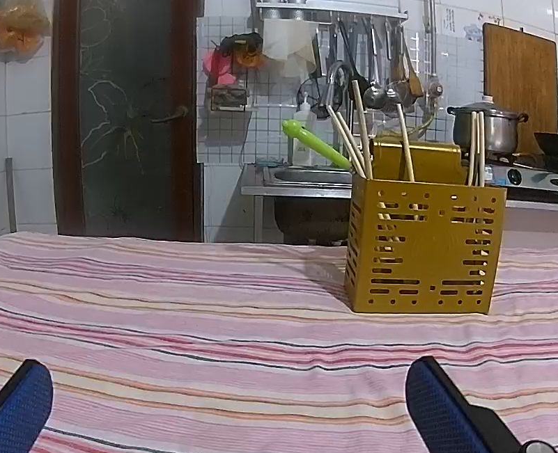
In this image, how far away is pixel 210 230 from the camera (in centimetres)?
173.8

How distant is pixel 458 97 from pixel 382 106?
38.4 centimetres

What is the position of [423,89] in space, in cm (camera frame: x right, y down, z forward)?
(58.7, -54.4, 159.3)

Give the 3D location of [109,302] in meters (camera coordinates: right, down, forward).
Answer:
(-0.161, 0.072, 0.383)

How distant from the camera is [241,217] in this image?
5.642 feet

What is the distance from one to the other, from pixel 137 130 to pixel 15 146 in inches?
22.66

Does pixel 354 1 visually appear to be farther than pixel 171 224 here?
No

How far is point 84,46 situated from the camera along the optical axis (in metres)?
1.549

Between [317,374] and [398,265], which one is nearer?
[317,374]

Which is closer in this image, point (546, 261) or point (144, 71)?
point (546, 261)

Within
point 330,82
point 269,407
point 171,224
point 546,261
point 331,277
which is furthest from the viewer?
point 171,224

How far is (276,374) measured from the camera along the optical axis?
11.70 inches

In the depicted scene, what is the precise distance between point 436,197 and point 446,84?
4.860 ft

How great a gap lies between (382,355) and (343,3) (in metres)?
1.531

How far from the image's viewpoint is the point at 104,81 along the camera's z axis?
159.6cm

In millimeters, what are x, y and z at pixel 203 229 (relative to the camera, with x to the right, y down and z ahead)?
(-309, 10, 1739)

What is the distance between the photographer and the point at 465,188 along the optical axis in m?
0.383

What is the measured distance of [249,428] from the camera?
0.235 meters

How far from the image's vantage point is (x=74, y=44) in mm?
1535

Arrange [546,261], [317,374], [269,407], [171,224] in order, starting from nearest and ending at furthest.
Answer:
[269,407], [317,374], [546,261], [171,224]

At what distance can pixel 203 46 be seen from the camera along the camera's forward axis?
1563 mm

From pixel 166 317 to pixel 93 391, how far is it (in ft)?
0.395

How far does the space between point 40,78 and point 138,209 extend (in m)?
0.727
